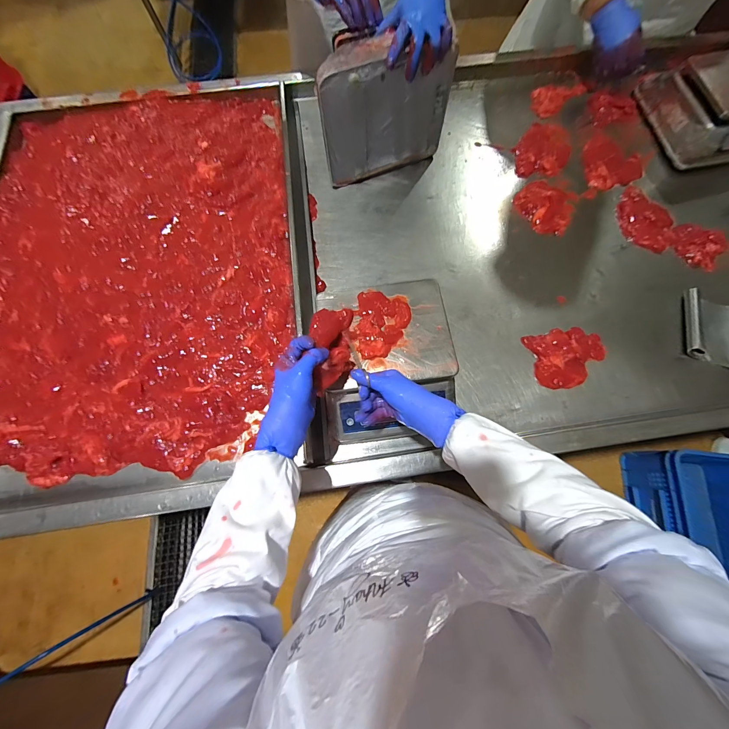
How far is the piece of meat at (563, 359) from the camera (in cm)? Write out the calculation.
Endpoints: (522, 344), (603, 345)
True size: about 16.5 cm
Size in the image = sqrt((603 - 522)^2 + (345 - 344)^2) = 81 px
Focal length: about 310 px
Depth = focal length * true size / size in the image = 310 * 16.5 / 81 = 63.1 cm
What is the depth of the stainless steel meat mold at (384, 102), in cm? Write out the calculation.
Endpoints: (346, 33), (346, 186)
True size: about 34.3 cm
Size in the image = 186 - 33 = 153 px
Depth = focal length * true size / size in the image = 310 * 34.3 / 153 = 69.5 cm
